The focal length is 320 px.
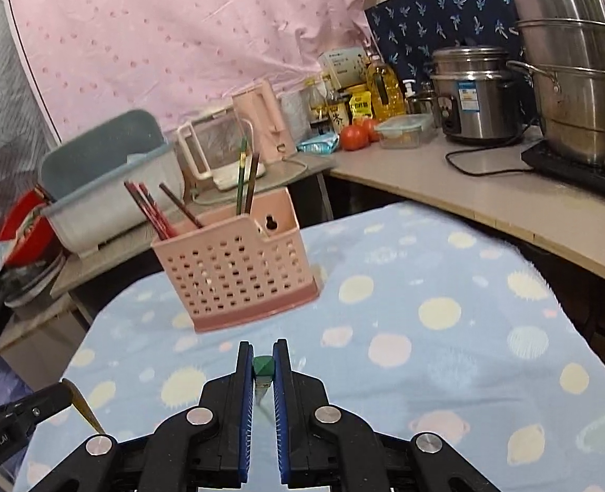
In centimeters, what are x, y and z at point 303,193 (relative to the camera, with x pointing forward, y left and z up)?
(97.5, -0.5, 15.9)

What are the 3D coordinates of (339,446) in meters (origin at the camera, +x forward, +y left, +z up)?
(0.062, -0.009, -0.044)

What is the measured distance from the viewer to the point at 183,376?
1.193ft

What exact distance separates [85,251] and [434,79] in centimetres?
105.8

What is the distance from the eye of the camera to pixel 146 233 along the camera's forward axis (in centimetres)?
75.1

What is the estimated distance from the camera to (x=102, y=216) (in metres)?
0.726

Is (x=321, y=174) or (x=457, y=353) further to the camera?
(x=321, y=174)

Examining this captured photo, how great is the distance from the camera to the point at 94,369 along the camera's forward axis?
1.347 ft

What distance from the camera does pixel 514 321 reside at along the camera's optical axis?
303mm

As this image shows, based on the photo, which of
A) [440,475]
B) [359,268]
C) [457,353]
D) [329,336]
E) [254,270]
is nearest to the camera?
[440,475]

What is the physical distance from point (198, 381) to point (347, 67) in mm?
1280

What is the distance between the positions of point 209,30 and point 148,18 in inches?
8.57

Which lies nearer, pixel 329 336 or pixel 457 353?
pixel 457 353

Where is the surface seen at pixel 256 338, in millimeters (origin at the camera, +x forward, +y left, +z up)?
(399, 57, -117)

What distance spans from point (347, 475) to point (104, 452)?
0.172 feet

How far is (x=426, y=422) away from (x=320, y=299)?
230 millimetres

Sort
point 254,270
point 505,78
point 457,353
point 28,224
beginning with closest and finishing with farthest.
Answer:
point 457,353 → point 254,270 → point 505,78 → point 28,224

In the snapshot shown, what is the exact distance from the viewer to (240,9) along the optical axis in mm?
941

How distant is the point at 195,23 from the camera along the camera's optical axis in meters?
0.885

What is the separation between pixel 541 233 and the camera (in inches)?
14.70

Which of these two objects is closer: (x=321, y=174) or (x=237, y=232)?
(x=237, y=232)

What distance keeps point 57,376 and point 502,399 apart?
1.082 metres

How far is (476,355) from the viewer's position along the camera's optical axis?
0.931ft
